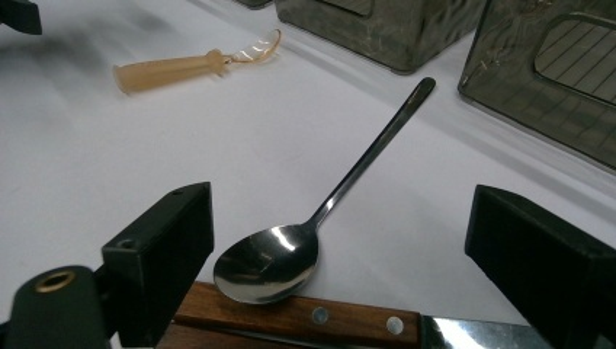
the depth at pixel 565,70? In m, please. 0.204 m
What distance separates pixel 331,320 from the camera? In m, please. 0.117 m
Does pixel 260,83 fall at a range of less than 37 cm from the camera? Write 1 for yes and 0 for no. 1
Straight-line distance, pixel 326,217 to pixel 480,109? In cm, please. 12.0 cm
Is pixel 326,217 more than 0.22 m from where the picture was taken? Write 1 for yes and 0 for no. 0
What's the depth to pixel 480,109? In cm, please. 19.3 cm
